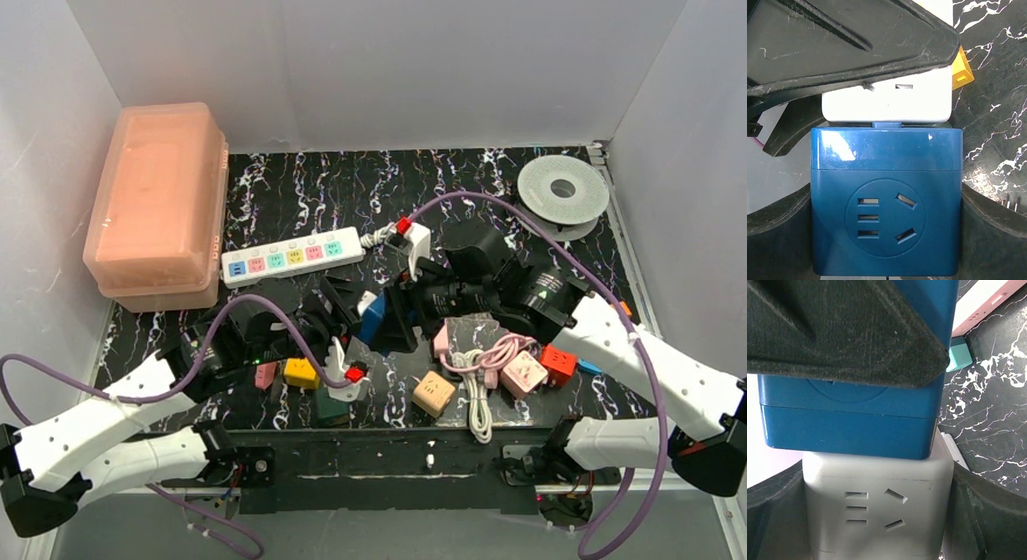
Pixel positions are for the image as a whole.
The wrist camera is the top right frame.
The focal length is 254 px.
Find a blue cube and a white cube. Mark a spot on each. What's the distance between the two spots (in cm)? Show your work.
Blue cube: at (887, 204), depth ≈ 9.9 cm
White cube: at (887, 102), depth ≈ 10.2 cm
Gap in the image plane ≈ 4.0 cm
Depth gap = 10.2 - 9.9 = 0.3 cm
Straight-line distance = √(gap in the image plane² + depth gap²) = √(4.0² + 0.3²) = 4.0 cm
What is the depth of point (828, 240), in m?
0.099
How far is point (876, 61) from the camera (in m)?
0.094
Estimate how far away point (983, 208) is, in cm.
8.9
